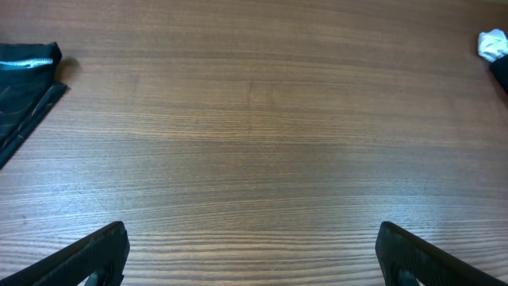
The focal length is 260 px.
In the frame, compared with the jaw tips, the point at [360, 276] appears lower.
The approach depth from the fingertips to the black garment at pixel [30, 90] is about 24 cm.
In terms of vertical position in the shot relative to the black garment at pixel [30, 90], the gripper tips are further down.
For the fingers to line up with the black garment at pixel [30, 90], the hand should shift 28 cm left.
